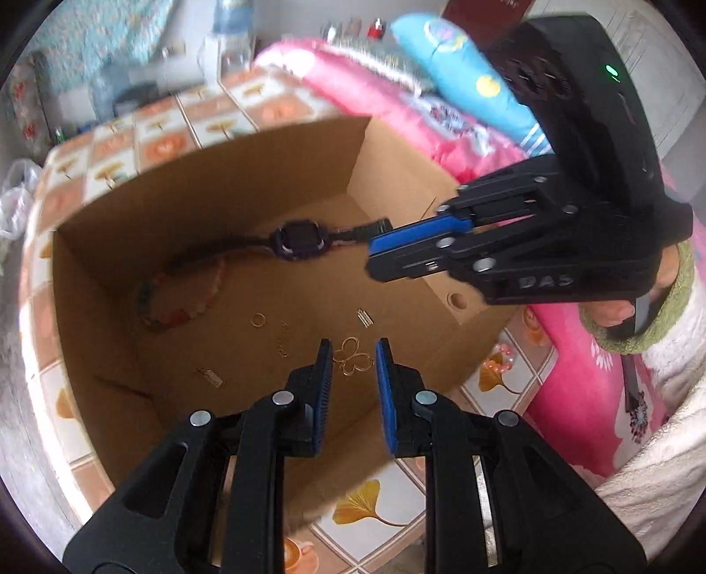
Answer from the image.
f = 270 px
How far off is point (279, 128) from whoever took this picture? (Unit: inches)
7.3 in or so.
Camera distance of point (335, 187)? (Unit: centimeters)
Depth: 29.2 cm.
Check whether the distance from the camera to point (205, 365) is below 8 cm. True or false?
False.
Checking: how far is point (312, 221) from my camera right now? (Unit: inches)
The depth is 10.4 in.
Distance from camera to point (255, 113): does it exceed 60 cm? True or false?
False.
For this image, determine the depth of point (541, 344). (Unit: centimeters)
Estimated at 29.2 cm.
